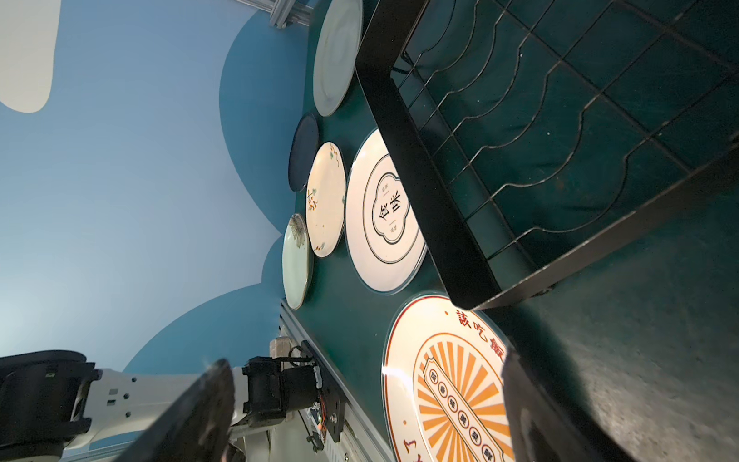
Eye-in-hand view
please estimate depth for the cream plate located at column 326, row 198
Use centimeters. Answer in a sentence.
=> Relative to the camera, the cream plate located at column 326, row 198 sits at a depth of 58.1 centimetres.
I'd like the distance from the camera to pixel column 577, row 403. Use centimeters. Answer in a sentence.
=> Pixel column 577, row 403 appears at a camera distance of 21.3 centimetres.
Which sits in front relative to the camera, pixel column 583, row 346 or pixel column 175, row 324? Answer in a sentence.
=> In the comparison between pixel column 583, row 346 and pixel column 175, row 324, the closer to the camera is pixel column 583, row 346.
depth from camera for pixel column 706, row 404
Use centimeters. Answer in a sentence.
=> Pixel column 706, row 404 has a depth from the camera of 16.3 centimetres.
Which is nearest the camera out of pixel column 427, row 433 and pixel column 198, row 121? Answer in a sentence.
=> Depth-wise, of pixel column 427, row 433 and pixel column 198, row 121, the nearer is pixel column 427, row 433.
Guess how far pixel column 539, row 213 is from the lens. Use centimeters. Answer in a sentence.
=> Pixel column 539, row 213 has a depth from the camera of 23.0 centimetres.
